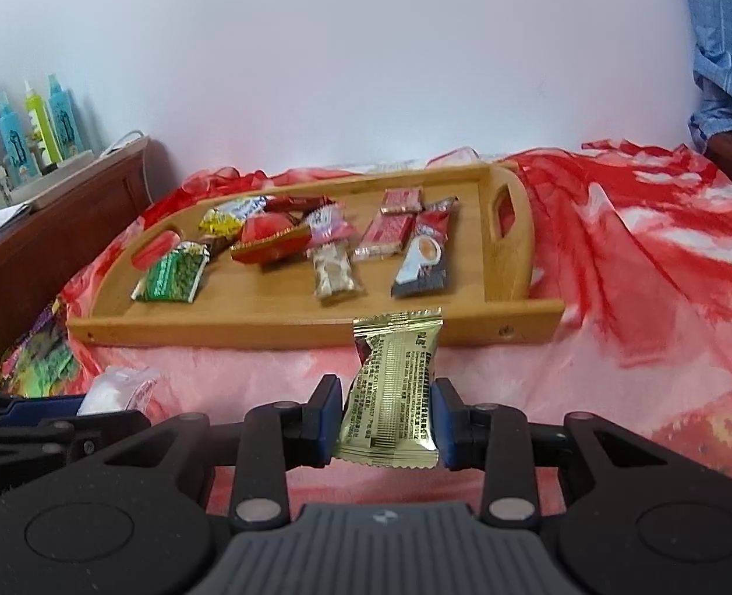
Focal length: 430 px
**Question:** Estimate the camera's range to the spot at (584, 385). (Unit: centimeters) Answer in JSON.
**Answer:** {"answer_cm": 20}

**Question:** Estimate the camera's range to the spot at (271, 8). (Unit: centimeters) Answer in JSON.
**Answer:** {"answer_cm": 57}

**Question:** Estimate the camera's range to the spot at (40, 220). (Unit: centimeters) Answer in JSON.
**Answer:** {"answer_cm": 48}

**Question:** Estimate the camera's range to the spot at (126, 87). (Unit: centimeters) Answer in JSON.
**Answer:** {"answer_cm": 69}

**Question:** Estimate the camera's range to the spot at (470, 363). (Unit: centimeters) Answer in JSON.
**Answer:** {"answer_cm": 23}

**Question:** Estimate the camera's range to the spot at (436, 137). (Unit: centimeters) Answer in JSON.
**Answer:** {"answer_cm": 65}

